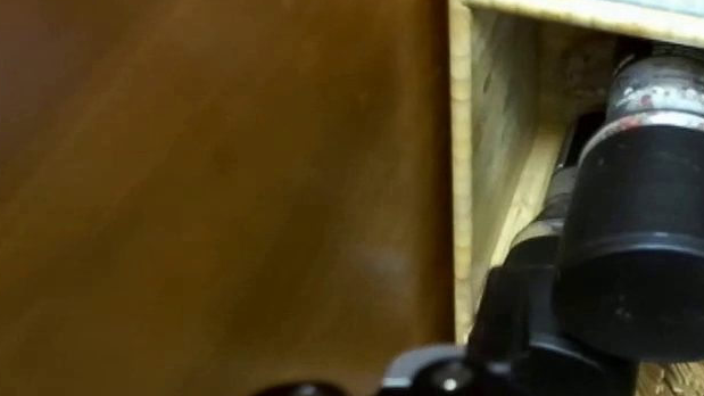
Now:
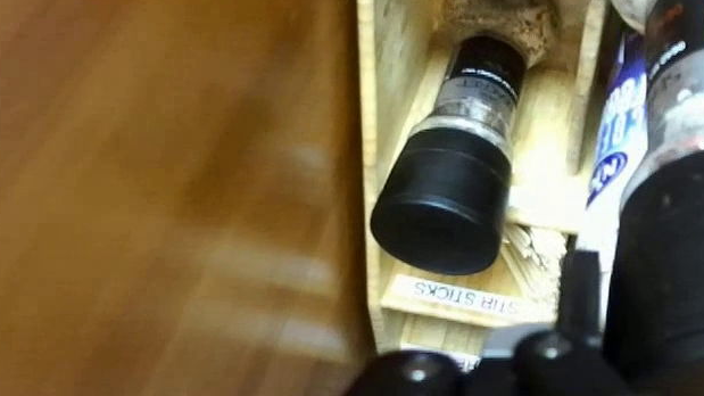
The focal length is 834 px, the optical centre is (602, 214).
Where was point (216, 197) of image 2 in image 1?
[241, 371]
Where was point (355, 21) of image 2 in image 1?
[447, 99]
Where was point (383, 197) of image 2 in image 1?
[480, 321]
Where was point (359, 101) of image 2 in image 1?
[451, 201]
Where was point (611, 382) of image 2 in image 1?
on the gripper
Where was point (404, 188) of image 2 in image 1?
[507, 319]
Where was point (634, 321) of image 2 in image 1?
moved
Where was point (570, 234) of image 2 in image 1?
out of view
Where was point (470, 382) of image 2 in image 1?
on the gripper
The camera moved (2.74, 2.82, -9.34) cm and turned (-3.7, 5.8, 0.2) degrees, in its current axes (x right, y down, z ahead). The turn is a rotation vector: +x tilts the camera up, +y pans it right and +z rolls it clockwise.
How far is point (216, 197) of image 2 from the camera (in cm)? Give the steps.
Same point in image 1: (241, 371)
Lens distortion: small
Corrected for the turn = (241, 371) rotated by (3.7, -5.8, -0.2) degrees = (141, 324)
Parallax in y = 324 - 197 = 127 px
Pixels from centre = 324 - 214 = 110 px
Depth = (focal length * move down - pixels from centre * move ahead) / parallax = (834 * 2.82 - 110 * (-9.34)) / 127 = (2351.88 - (-1027.4)) / 127 = 3379.28 / 127 = 26.6 cm
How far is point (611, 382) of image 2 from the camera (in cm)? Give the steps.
Same point in image 1: it moves with the camera, so can't triangulate
Depth: about 11.4 cm
